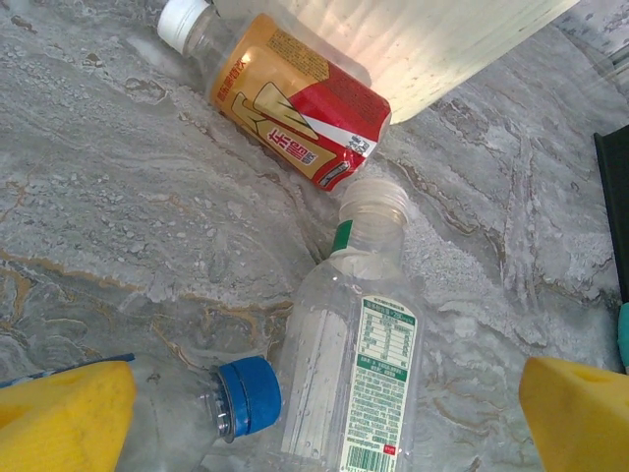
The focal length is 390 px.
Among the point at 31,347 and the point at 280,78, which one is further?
the point at 280,78

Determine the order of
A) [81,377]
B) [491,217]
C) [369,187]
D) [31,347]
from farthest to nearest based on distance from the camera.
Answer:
1. [491,217]
2. [369,187]
3. [31,347]
4. [81,377]

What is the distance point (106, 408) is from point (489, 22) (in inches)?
9.09

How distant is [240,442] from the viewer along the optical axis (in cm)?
18.6

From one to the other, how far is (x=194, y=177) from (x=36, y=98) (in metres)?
0.083

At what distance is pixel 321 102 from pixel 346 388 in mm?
140

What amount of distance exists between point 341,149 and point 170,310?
121 millimetres

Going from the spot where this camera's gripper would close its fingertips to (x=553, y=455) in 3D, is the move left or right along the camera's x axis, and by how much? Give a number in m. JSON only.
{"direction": "right", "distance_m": 0.049}

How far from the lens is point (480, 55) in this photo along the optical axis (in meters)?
0.228

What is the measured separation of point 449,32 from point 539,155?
0.265m

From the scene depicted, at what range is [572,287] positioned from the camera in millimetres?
363

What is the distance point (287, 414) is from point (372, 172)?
0.592 feet

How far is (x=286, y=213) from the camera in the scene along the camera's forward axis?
23.8cm

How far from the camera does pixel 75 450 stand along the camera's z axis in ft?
0.240

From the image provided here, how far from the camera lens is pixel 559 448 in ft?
0.259

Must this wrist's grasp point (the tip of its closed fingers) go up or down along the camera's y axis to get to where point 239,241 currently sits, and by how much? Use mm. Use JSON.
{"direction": "up", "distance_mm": 32}

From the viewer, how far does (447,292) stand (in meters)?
0.283

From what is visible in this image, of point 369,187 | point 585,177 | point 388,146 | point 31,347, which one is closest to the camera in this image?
point 31,347

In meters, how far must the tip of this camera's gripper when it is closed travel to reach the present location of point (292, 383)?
0.082

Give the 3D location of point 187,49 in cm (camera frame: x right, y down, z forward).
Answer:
(-7.2, -10.2, 20.9)

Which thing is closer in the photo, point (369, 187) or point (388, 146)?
point (369, 187)

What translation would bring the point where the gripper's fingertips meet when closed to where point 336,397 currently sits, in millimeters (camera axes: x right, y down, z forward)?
(6, 30, 63)

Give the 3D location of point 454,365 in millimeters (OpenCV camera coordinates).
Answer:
(93, 89, 265)

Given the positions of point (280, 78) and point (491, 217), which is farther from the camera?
point (491, 217)

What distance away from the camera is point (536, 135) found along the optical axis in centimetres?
42.0

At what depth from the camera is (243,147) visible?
0.238 meters

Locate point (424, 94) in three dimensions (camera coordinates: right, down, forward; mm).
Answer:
(72, -97, 263)
